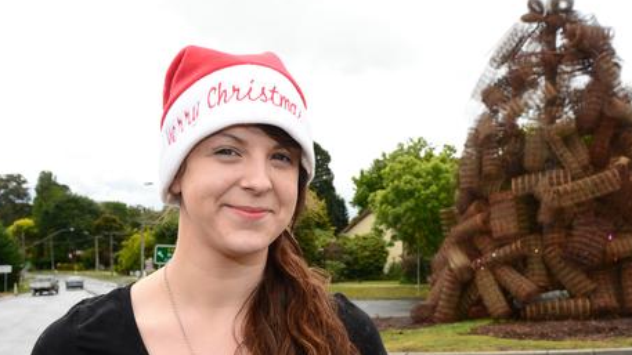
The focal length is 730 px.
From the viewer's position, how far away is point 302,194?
1.94 meters

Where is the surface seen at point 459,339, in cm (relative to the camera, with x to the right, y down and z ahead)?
(236, 266, 1175)

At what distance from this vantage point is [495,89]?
14461 millimetres

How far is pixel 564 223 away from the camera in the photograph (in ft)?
44.5

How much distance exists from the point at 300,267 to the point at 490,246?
42.5 ft

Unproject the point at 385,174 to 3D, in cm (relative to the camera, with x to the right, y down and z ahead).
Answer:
(357, -14, 3732)

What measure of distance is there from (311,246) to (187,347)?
15360mm

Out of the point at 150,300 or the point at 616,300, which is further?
the point at 616,300

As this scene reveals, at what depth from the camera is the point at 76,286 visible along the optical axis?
60.3m

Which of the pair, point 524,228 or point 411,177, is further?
point 411,177

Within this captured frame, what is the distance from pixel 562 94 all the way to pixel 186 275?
44.1 feet

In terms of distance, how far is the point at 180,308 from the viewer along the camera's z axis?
5.82 feet

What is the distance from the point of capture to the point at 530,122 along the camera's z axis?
14.2 metres

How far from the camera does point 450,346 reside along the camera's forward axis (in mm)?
11038

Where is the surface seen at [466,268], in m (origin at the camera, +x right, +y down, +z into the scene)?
(3.07, 1.86, 14.62)

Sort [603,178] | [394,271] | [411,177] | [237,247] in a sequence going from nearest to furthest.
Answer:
[237,247] → [603,178] → [411,177] → [394,271]

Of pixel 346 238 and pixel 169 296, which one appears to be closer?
pixel 169 296

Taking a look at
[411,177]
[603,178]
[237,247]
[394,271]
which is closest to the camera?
[237,247]

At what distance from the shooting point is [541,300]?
13.7 metres

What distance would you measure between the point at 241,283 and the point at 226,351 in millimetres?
165

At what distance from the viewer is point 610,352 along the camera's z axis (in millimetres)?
9796

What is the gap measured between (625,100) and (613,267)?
10.8ft

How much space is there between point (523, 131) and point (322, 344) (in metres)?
13.3
